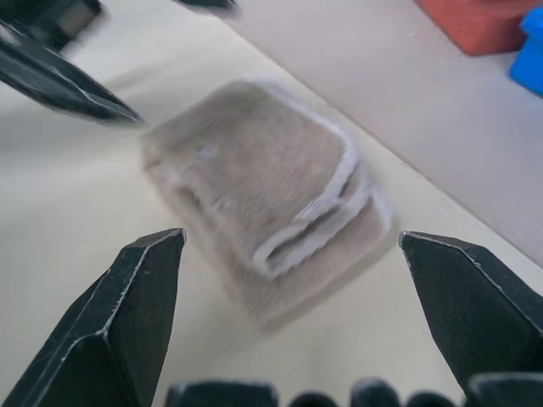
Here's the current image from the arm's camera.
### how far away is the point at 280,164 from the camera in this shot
It's 8.1 in away.

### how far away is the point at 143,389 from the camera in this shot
It's 2.7 in away.

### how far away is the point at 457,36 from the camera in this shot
It's 13.3 in away.

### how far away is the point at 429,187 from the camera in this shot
It's 9.4 in away.

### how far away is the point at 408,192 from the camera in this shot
It's 9.2 in away.

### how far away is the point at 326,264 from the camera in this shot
It's 7.6 in away.

